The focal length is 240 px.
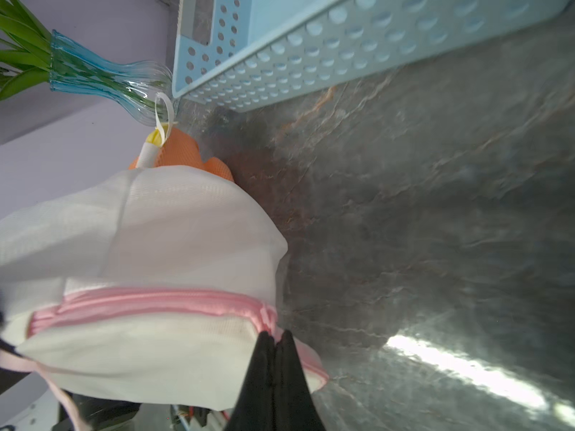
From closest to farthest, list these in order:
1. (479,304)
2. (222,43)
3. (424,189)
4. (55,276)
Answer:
(55,276), (479,304), (424,189), (222,43)

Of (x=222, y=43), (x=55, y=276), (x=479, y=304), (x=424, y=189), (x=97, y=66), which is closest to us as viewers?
(x=55, y=276)

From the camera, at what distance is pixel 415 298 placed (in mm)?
157

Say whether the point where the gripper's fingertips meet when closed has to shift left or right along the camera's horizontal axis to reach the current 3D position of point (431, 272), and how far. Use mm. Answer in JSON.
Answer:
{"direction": "right", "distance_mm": 92}

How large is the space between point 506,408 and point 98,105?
745mm

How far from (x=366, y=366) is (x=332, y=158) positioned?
5.80 inches

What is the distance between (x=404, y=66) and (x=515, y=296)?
0.461 ft

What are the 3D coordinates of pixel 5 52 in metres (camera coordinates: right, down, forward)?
(-0.391, -0.210, 0.303)

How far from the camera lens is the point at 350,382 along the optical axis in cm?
18.6

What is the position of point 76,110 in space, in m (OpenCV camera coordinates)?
(-0.466, -0.217, 0.496)

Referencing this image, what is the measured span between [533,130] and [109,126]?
69.6cm

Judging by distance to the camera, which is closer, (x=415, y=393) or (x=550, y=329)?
(x=550, y=329)

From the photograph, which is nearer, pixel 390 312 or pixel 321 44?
pixel 321 44

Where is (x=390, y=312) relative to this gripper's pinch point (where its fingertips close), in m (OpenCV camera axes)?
(0.074, 0.012, 0.072)

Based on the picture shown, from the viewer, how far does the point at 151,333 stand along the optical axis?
0.334 feet

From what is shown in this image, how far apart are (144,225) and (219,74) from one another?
13.2 centimetres

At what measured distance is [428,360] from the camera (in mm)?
152

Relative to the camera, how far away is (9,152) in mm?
429

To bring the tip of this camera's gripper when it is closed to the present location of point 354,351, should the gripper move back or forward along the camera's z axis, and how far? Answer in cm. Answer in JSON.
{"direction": "forward", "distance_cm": 8.8}

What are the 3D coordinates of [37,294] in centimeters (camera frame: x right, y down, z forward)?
(-11.5, 3.4, 10.4)

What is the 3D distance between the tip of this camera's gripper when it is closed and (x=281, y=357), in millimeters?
14

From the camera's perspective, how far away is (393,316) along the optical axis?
16.6cm

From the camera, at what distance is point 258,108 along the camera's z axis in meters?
0.282

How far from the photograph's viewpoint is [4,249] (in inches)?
4.30

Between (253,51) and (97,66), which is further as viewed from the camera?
(97,66)

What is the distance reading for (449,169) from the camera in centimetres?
14.7

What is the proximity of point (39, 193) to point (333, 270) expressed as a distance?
0.610 metres
